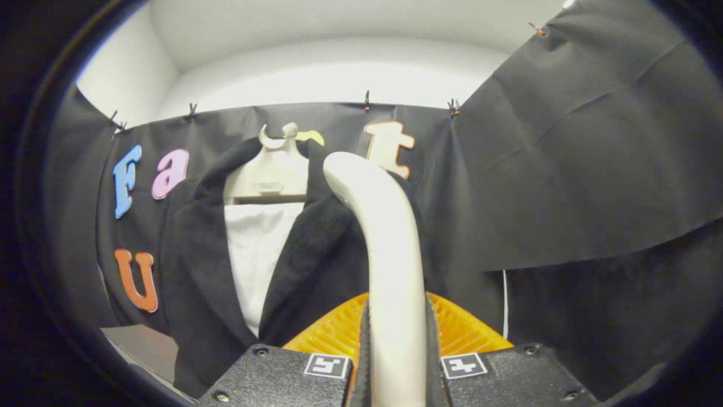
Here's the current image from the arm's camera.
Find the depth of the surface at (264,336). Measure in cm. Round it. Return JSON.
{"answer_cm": 20}
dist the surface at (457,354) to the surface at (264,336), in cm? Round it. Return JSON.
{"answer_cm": 21}
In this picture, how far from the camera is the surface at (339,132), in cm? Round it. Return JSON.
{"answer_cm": 86}
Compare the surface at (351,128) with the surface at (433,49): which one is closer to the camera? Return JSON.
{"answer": "surface at (351,128)"}
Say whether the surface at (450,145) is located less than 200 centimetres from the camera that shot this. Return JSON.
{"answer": true}
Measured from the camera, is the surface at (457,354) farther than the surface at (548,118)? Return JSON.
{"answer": false}
